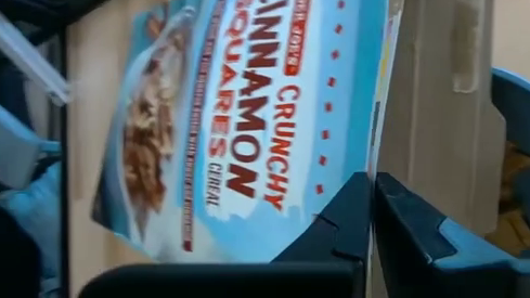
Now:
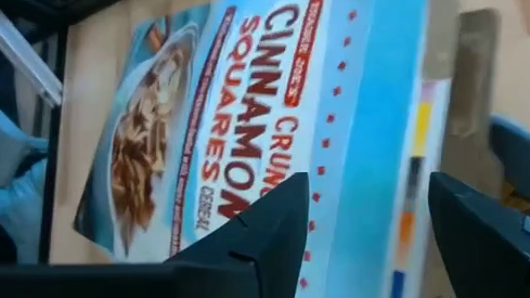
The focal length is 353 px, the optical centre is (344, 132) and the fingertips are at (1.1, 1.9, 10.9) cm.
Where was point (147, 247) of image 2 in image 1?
[161, 229]
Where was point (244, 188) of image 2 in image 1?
[252, 160]
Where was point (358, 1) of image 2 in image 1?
out of view
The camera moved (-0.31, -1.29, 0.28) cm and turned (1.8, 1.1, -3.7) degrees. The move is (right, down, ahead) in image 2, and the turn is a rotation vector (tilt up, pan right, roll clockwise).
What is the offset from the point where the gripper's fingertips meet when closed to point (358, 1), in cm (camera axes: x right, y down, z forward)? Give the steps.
Same point in image 1: out of view, so can't triangulate
Depth ≈ 13.9 cm
Right of the camera = (x − centre x) × depth / focal length = (358 − 344) × 13.9 / 353 = 0.6 cm
Down from the camera = (y − centre y) × depth / focal length = (1 − 132) × 13.9 / 353 = -5.2 cm
Offset = (right, down, depth) − fingertips = (0.6, -5.2, 13.9) − (1.1, 1.9, 10.9) = (-0.5, -7.1, 3.0) cm
Is that point where the fingertips would close? no
